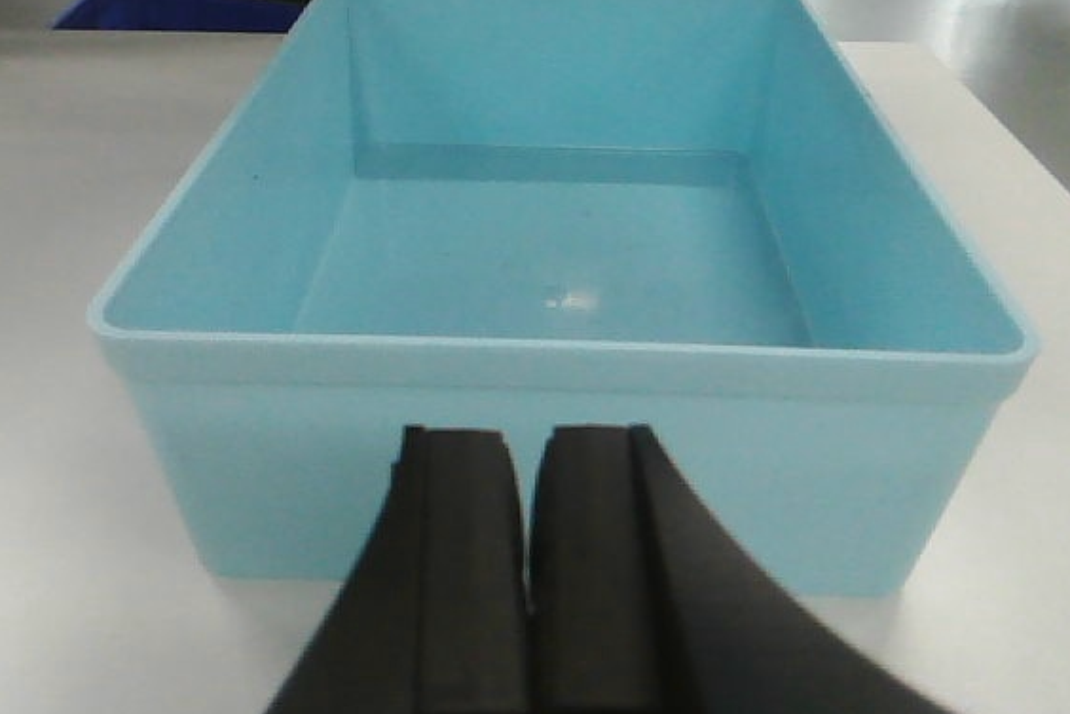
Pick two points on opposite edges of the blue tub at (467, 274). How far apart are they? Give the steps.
True span ≈ 24.2 cm
Edge pixels: (121, 264), (999, 290)
Apparent span = sqrt((999 - 121)^2 + (290 - 264)^2) = 878 px
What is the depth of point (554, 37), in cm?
50.3
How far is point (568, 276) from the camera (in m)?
0.438
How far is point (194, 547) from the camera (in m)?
0.307
